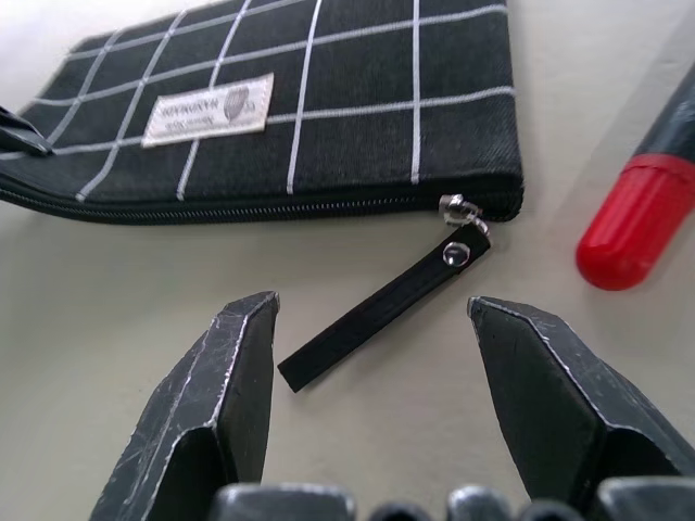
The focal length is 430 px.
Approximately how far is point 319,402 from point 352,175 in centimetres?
7.5

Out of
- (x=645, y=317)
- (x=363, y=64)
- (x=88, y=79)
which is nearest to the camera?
(x=645, y=317)

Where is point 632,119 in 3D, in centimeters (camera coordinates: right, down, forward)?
(9.9, -4.8, 14.4)

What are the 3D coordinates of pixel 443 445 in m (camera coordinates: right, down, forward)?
(0.028, 0.051, 0.119)

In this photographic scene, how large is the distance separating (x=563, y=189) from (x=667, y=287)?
42mm

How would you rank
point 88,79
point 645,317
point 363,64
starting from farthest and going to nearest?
point 88,79
point 363,64
point 645,317

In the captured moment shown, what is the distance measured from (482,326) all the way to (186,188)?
127 millimetres

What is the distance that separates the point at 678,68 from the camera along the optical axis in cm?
14.7

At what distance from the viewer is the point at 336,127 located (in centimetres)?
15.8

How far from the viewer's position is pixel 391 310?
0.14m

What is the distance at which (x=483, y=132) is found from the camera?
141 mm

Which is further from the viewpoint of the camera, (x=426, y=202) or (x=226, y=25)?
(x=226, y=25)

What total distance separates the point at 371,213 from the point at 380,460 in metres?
0.08

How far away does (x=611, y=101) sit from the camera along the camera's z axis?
5.84 inches

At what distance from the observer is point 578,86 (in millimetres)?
154

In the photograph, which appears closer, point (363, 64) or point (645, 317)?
point (645, 317)

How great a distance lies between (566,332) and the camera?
0.243 ft

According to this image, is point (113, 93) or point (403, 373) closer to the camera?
point (403, 373)

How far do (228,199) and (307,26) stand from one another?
0.297 ft

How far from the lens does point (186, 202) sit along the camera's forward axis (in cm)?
17.0

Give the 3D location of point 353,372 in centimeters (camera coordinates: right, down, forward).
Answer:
(0.4, 3.6, 13.6)

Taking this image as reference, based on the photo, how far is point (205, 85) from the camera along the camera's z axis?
0.646 feet

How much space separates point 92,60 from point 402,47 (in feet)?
0.62
